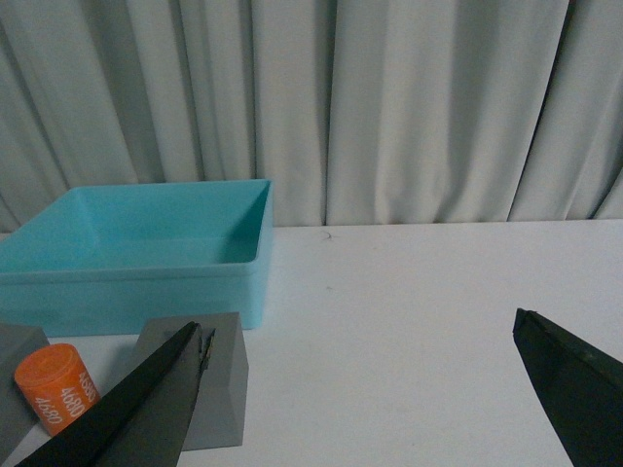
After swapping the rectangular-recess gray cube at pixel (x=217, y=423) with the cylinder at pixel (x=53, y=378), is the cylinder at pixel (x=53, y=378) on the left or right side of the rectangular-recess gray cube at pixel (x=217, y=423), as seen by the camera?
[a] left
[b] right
b

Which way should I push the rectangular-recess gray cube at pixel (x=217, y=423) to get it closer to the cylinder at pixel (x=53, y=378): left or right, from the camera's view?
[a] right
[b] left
b

